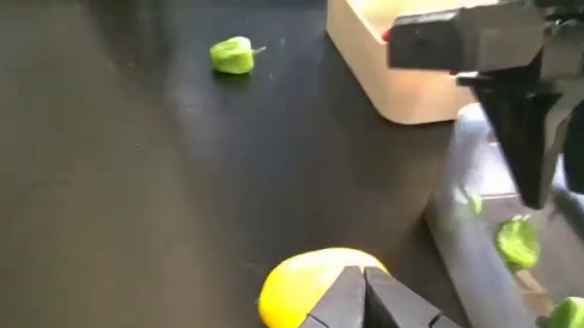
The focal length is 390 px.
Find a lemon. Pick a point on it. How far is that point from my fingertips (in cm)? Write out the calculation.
Where the fingertips would meet: at (368, 283), depth ≈ 10.9 cm
Lemon: at (302, 279), depth ≈ 19.3 cm
Forward = object depth - fingertip depth = 19.3 - 10.9 = 8.4 cm
Right of the fingertips ≈ -2.5 cm
Down from the fingertips ≈ 1.2 cm
Distance = √(forward² + right² + down²) = √(8.4² + (-2.5)² + 1.2²) = 8.8 cm
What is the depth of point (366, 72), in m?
0.347
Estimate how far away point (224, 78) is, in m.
0.345
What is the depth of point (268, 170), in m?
0.287
